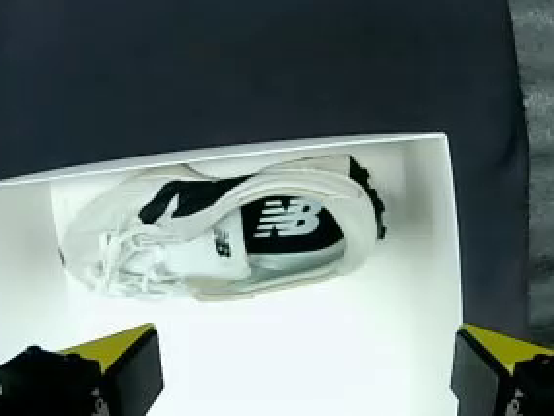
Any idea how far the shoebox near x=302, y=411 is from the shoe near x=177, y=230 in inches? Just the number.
9.4

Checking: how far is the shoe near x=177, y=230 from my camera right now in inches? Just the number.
11.5

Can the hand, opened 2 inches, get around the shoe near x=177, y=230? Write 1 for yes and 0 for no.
0

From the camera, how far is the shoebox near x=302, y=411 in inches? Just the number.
14.9

